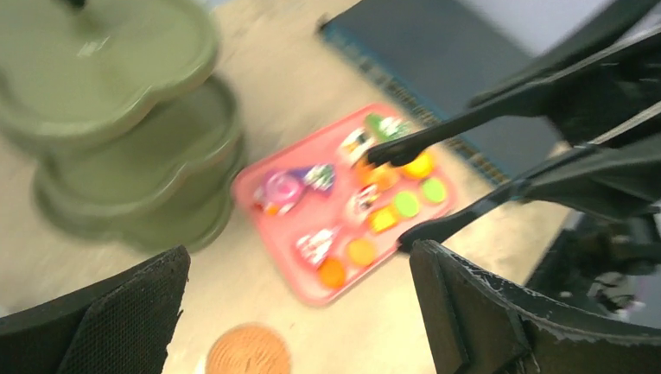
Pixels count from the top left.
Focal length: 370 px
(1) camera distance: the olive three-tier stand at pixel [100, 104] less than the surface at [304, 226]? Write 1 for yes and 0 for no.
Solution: 1
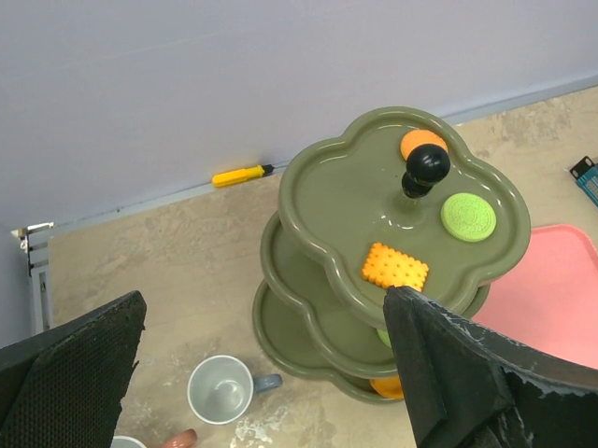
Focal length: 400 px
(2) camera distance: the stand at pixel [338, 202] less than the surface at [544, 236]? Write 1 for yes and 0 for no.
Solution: 1
